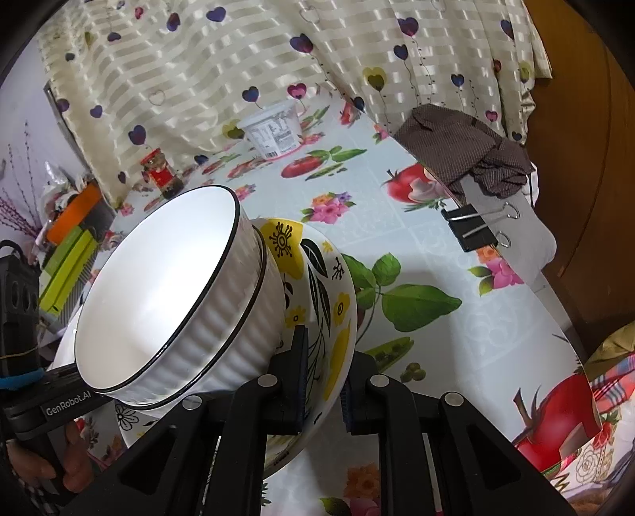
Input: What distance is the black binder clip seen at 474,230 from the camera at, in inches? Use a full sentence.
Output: The image puts the black binder clip seen at 474,230 at a depth of 6.4 in.
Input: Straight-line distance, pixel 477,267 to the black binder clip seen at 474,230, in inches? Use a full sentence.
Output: The 3D distance between pixel 477,267 and the black binder clip seen at 474,230 comes to 1.4 in.
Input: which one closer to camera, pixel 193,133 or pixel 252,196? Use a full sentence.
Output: For pixel 193,133 versus pixel 252,196, closer to the camera is pixel 252,196.
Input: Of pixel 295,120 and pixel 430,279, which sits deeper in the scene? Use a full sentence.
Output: Of pixel 295,120 and pixel 430,279, the one sitting further away is pixel 295,120.
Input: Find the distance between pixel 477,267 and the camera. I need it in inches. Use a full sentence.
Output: Seen from the camera, pixel 477,267 lies at a depth of 5.8 in.
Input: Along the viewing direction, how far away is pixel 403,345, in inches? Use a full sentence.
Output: The camera's distance to pixel 403,345 comes out to 5.3 in.
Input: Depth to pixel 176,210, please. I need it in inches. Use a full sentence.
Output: The z-distance from the camera to pixel 176,210 is 5.2 in.
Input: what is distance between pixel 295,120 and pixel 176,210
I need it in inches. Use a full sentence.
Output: The distance separating pixel 295,120 and pixel 176,210 is roughly 13.2 in.
